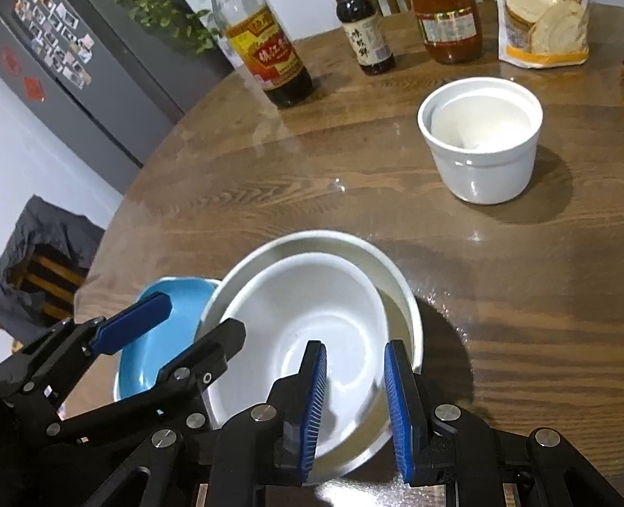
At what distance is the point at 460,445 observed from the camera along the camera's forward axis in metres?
0.062

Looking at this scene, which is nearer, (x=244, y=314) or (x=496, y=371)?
(x=496, y=371)

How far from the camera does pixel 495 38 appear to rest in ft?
1.032

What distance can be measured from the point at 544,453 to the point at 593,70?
0.392 meters

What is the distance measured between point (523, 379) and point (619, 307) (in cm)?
7.9

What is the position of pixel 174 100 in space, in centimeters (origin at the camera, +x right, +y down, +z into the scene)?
(-56.9, -60.9, 115.6)

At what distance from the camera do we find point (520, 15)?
21.4cm

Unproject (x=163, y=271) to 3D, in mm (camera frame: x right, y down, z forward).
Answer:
(-173, 20, 359)

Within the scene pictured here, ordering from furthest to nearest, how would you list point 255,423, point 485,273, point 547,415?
point 485,273
point 547,415
point 255,423

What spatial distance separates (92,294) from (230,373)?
0.391 metres

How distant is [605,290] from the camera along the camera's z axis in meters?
0.144

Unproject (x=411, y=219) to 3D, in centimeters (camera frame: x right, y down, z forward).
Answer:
(7.4, -2.6, 23.8)

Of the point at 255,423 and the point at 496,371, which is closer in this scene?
the point at 255,423

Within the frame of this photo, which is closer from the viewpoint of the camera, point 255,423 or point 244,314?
point 255,423

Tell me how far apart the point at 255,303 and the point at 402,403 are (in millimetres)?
136

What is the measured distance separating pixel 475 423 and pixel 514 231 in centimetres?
16.9

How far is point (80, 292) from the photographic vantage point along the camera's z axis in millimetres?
469

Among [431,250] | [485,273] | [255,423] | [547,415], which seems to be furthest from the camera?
[431,250]

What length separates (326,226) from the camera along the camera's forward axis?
27.3 centimetres

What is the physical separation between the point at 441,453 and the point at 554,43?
0.371 m

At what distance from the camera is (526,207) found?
19.8 centimetres

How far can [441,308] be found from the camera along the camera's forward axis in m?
0.195

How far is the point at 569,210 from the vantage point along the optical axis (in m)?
0.180
